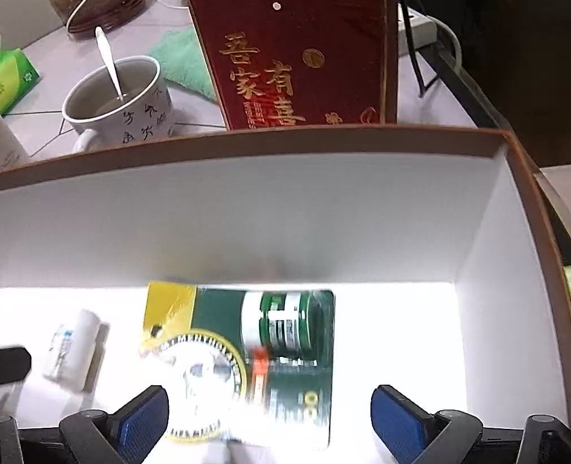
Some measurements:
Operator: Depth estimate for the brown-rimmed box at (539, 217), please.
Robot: 122 mm
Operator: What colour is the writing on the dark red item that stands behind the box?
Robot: Gold
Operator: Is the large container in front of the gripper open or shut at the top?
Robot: The container is open at the top.
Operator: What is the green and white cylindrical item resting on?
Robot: It is resting on a flat, mostly dark green item with a yellow corner.
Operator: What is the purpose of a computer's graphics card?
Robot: A graphics card processes and produces the images that are shown on a display.
